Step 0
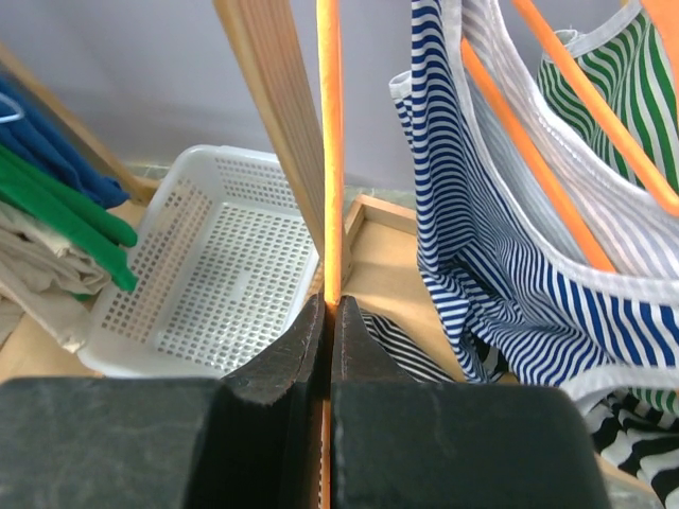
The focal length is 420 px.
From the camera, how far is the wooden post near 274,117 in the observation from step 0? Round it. roughly 11 inches
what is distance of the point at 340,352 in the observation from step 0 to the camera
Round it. roughly 4 inches
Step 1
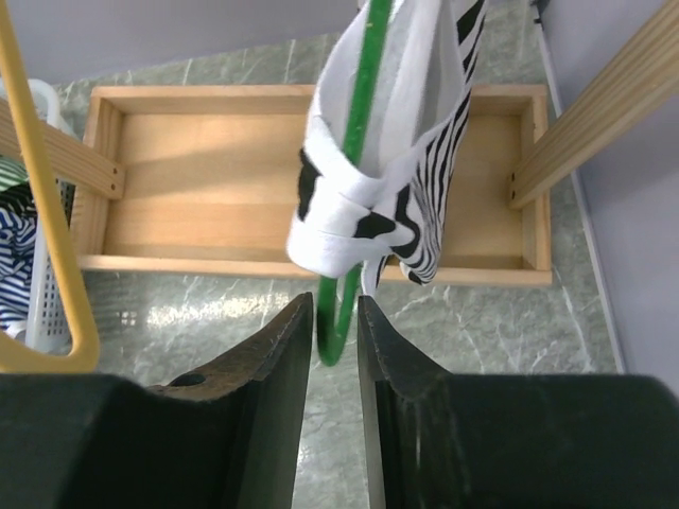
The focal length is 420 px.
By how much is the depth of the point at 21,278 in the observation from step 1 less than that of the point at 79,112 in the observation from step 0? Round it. 9 inches
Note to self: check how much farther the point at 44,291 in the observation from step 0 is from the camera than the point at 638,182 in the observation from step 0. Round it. roughly 10 inches
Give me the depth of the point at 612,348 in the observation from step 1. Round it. roughly 19 inches
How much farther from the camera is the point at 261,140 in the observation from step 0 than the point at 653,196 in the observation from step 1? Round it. 9 inches
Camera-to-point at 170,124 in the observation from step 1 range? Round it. roughly 22 inches
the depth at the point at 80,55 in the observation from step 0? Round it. roughly 22 inches
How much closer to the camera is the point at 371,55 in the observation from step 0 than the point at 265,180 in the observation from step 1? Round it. 3 inches
